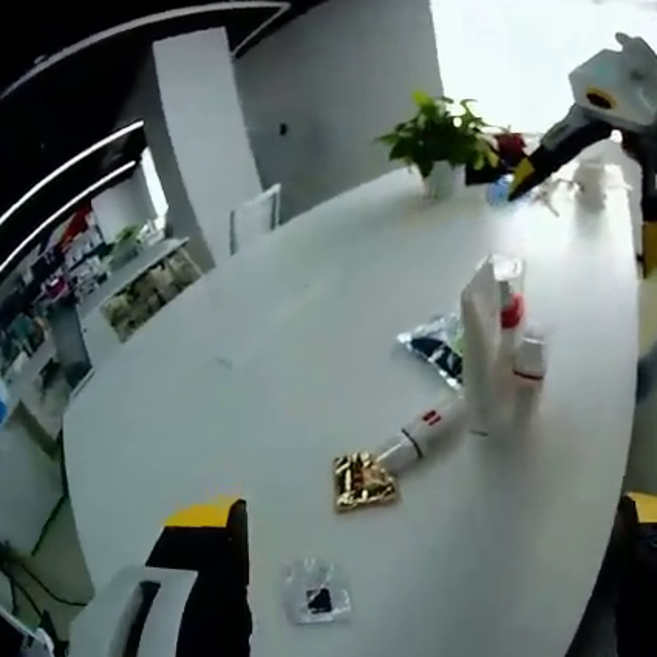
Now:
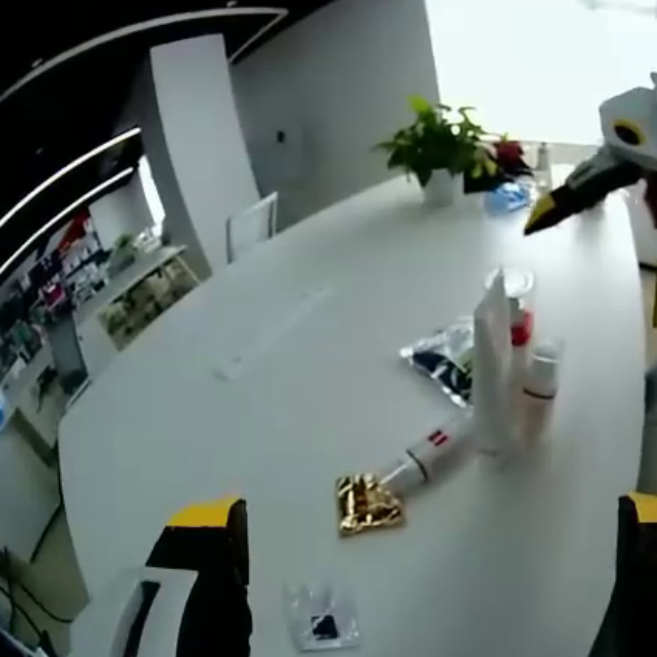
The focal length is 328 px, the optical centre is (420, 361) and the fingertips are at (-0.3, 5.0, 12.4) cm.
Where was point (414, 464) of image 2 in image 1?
[409, 442]
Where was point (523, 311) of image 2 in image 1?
[513, 295]
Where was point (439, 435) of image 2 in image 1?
[433, 415]
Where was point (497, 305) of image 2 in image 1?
[485, 288]
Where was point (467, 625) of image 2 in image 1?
[457, 599]
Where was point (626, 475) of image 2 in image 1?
[616, 455]
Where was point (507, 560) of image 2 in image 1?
[497, 536]
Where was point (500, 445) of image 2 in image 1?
[490, 425]
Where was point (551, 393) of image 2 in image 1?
[540, 373]
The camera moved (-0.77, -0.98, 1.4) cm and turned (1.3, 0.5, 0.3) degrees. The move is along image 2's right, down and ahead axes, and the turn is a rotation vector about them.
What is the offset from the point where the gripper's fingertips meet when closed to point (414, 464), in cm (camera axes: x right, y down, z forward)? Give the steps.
In image 1: (409, 442)
Lens distortion: too large to triangulate
Estimated depth: about 28.8 cm
Right of the camera: about -0.5 cm
Down from the camera: about 9.3 cm
Offset = (right, down, depth) - fingertips = (-0.5, 9.3, 28.8) - (-0.3, 5.0, 12.4) = (-0.2, 4.3, 16.4) cm
Is that point where the fingertips would close? no
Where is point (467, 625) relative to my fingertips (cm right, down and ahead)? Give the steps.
In image 1: (457, 599)
Lens distortion: too large to triangulate
Estimated depth: about 19.3 cm
Right of the camera: about 3.7 cm
Down from the camera: about 20.6 cm
Offset = (right, down, depth) - fingertips = (3.7, 20.6, 19.3) - (-0.3, 5.0, 12.4) = (4.0, 15.6, 6.9) cm
Is that point where the fingertips would close? no
